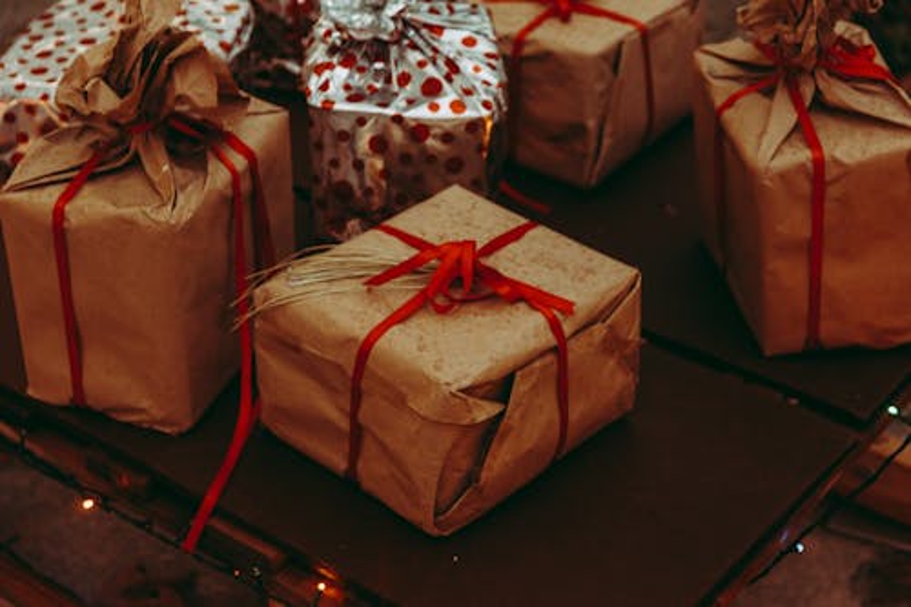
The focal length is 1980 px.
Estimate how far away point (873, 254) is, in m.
1.107
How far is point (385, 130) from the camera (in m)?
1.148
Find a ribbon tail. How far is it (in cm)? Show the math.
Pixel: (245, 365)
Edge pixels: (190, 551), (226, 154)
Size in the image = √((226 − 190)² + (551 − 154)²) = 399 px
Actual size ≈ 21.7 cm
Depth = focal length × actual size ÷ size in the image = 1980 × 21.7 ÷ 399 = 107.7 cm
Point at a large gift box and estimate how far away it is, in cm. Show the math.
Pixel: (447, 354)
Edge pixels: (261, 383), (636, 329)
Size in the image = √((636 − 261)² + (383 − 329)²) = 379 px
Actual size ≈ 19.4 cm
Depth = focal length × actual size ÷ size in the image = 1980 × 19.4 ÷ 379 = 101.4 cm
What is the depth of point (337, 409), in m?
1.017
